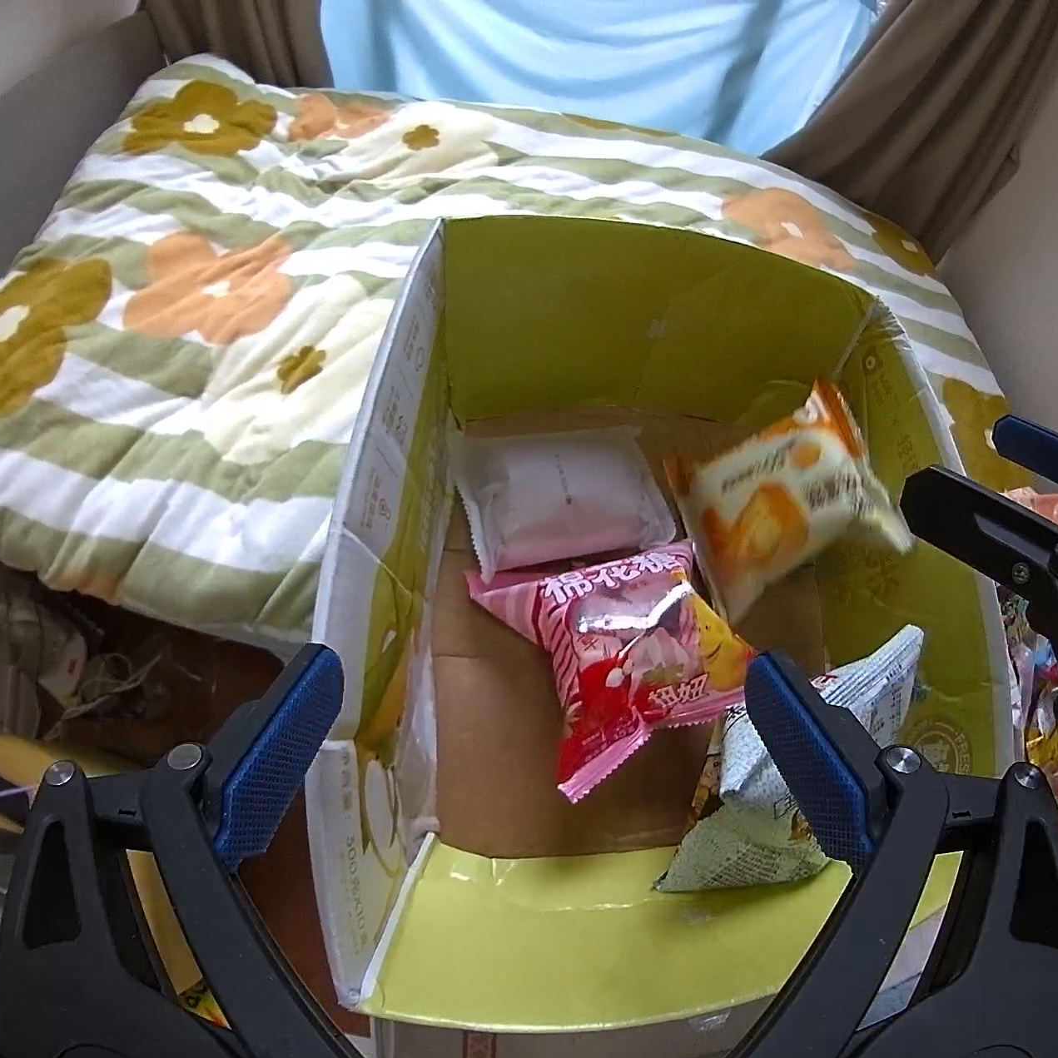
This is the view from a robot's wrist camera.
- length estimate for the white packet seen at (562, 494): 10.6 cm.
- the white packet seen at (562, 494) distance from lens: 26.0 cm.
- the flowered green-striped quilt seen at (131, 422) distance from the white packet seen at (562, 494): 55.8 cm.
